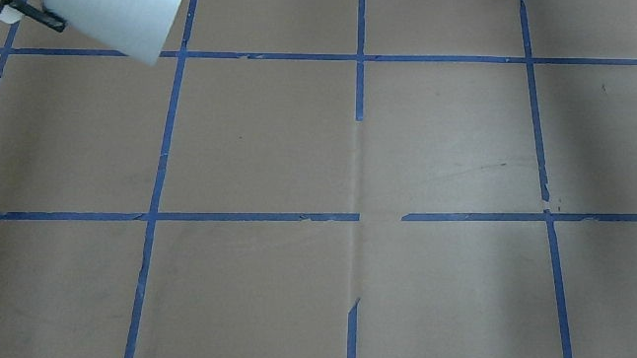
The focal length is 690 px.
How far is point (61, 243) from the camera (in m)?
0.822
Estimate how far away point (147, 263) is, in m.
0.806
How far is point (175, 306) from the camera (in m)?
0.791
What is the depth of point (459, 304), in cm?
80.5
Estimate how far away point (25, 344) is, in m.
0.762
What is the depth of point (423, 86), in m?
0.947
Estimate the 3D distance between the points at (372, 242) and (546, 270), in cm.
21.4
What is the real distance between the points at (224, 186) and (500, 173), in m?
0.353
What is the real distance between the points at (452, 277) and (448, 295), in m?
0.023
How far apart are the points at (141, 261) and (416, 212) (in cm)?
33.1
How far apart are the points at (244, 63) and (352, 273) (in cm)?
33.5
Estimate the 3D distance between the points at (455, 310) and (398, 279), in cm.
7.5
